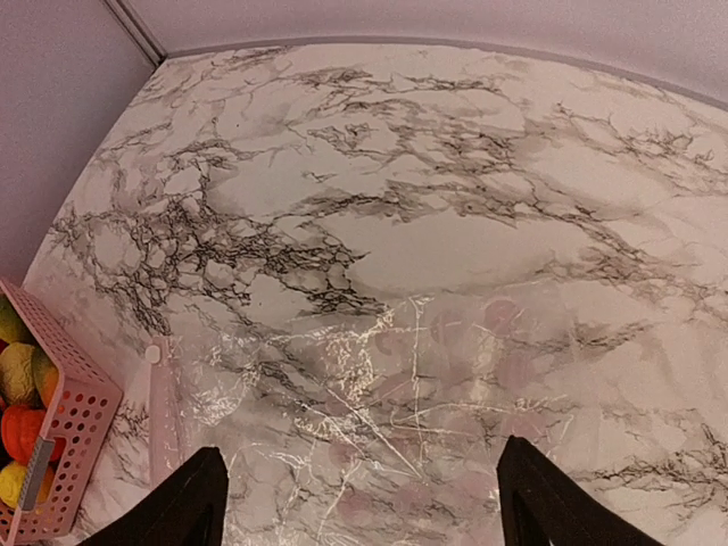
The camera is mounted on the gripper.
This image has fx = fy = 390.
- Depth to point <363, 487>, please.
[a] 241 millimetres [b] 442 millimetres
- [a]
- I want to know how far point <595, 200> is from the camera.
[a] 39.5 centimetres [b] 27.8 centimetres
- [b]
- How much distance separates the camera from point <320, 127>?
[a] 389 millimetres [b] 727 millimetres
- [a]
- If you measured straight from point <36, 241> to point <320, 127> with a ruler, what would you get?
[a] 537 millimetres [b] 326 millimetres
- [a]
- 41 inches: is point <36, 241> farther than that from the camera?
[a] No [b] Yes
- [a]
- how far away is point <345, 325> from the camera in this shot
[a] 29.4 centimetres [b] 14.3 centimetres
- [a]
